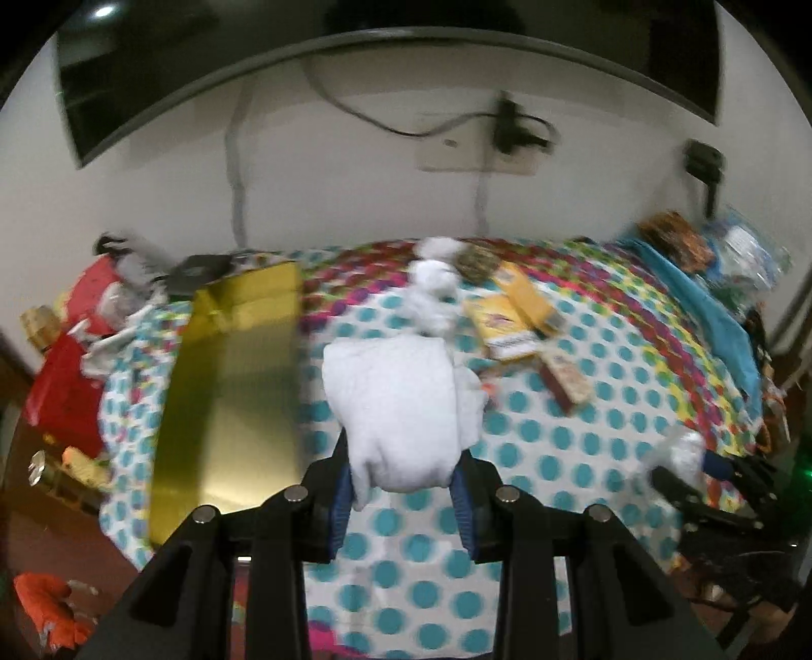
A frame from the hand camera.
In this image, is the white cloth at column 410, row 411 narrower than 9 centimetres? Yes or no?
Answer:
Yes.
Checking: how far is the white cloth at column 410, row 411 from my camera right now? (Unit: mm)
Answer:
It's roughly 102 millimetres from the lens.
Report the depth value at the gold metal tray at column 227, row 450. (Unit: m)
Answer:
0.264 metres from the camera.
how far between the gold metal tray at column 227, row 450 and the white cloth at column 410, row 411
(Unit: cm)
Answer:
Somewhere around 25.2 centimetres.
